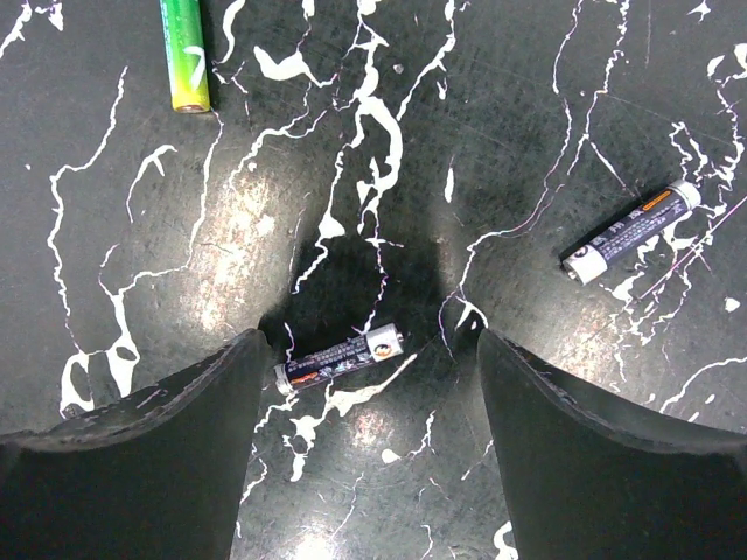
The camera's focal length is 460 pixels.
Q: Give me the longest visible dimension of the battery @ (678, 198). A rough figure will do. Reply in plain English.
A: The longest side of the battery @ (678, 198) is approximately 44 mm.
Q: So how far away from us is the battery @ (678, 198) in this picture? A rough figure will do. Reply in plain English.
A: From where the picture was taken, the battery @ (678, 198) is about 134 mm away.
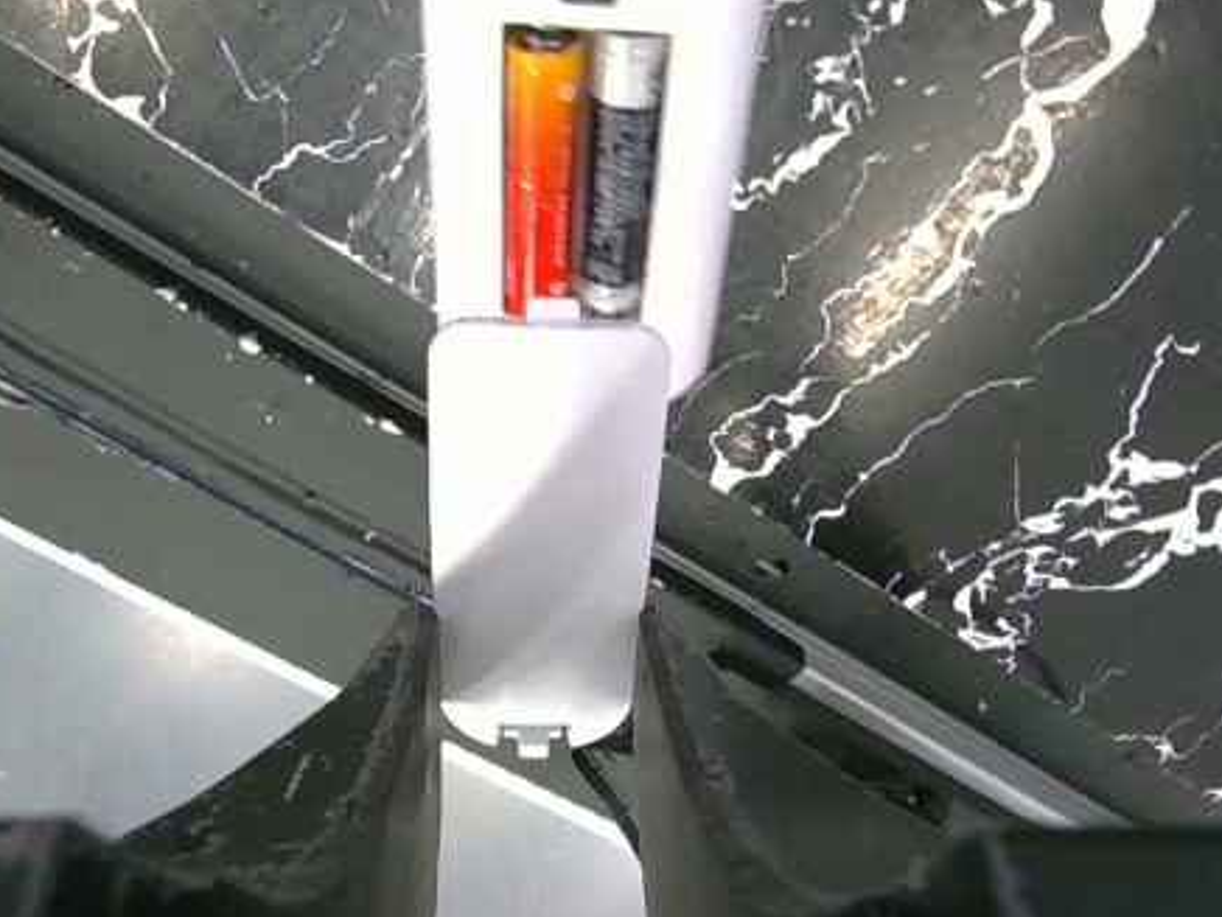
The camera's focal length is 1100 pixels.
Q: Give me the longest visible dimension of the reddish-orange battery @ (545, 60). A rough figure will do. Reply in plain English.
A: The longest side of the reddish-orange battery @ (545, 60) is approximately 37 mm.
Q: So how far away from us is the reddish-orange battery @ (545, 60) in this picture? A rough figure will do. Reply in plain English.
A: From where the picture was taken, the reddish-orange battery @ (545, 60) is about 137 mm away.
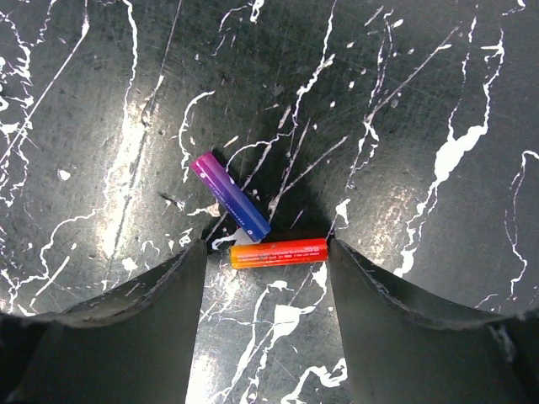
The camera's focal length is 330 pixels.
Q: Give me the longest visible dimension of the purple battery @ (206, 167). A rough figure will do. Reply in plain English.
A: The longest side of the purple battery @ (206, 167) is approximately 43 mm.
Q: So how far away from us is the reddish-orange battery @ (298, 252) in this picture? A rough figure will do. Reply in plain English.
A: From where the picture was taken, the reddish-orange battery @ (298, 252) is about 145 mm away.
